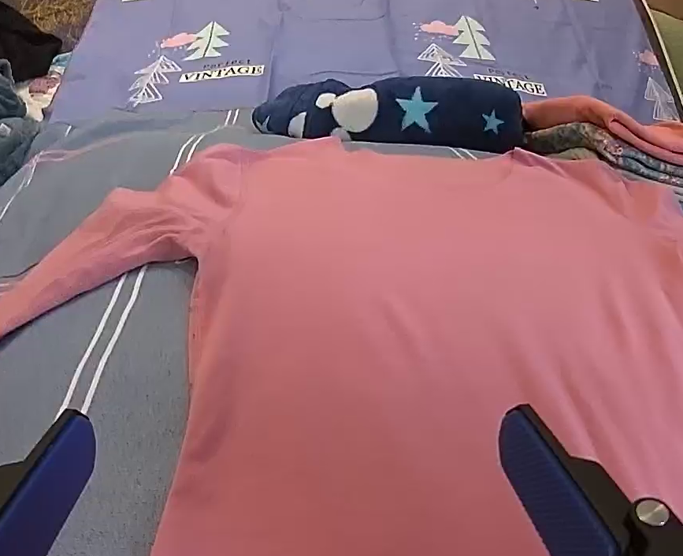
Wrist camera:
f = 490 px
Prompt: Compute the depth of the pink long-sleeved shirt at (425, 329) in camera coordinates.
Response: It's 26.0 cm away.

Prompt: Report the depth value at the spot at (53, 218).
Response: It's about 47.5 cm away.

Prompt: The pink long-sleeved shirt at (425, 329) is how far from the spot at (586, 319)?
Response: Roughly 10.9 cm.

